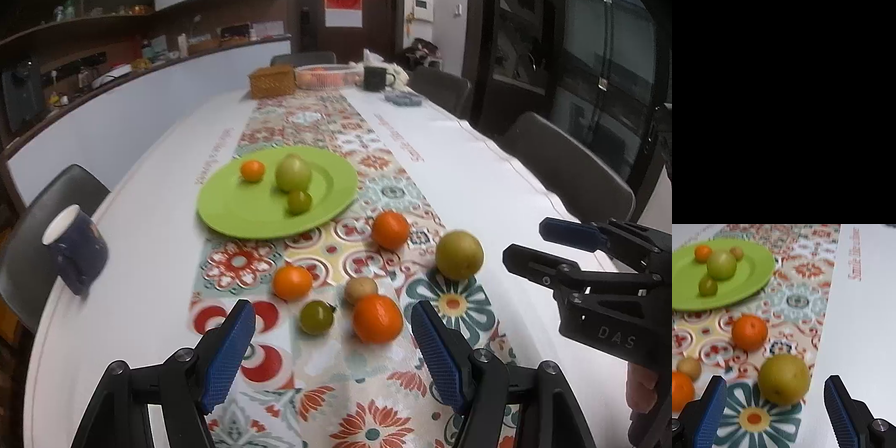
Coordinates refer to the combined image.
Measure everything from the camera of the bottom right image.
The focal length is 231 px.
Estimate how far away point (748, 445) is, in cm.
18.2
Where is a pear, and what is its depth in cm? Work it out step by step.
Location: (784, 378)
Edge pixels: (757, 379), (810, 379)
Size in pixels = 810 − 757 = 53 px
Actual size ≈ 4.7 cm
Depth = focal length × actual size ÷ size in pixels = 231 × 4.7 ÷ 53 = 20.5 cm
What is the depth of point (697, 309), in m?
0.287
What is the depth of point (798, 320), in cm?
30.0
